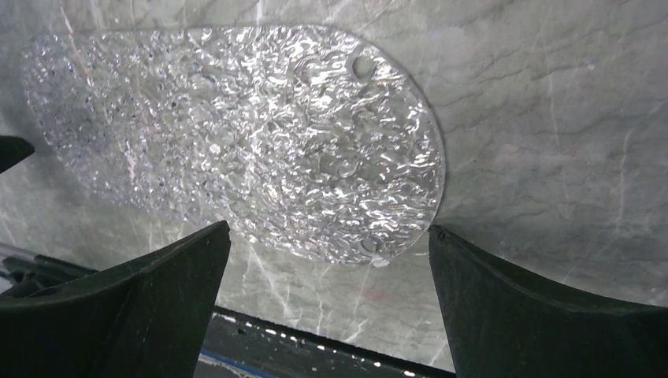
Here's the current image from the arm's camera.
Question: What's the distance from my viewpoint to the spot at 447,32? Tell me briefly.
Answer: That's 11.4 cm.

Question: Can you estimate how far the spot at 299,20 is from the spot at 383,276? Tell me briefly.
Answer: 12.6 cm

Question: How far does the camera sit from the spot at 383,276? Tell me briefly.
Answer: Roughly 17.7 cm.

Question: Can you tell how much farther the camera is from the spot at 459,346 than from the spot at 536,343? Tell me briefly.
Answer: Something like 4.3 cm.

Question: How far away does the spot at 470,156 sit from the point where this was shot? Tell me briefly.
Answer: About 12.9 cm from the camera.

